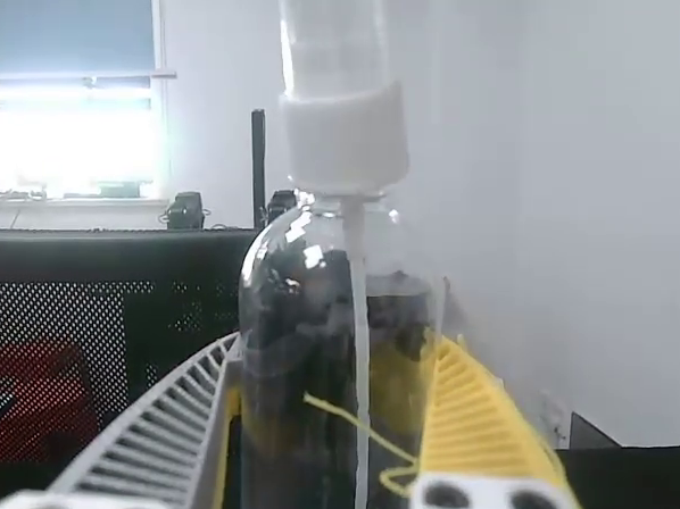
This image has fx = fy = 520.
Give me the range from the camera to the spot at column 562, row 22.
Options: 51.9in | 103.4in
51.9in
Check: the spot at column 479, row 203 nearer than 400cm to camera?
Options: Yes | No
Yes
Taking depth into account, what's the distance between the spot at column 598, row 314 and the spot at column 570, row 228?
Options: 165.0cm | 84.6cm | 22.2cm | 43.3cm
22.2cm
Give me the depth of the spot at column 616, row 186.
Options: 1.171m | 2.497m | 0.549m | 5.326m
1.171m
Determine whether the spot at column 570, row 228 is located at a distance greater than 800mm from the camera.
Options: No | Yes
Yes
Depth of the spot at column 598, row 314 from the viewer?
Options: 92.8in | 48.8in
48.8in
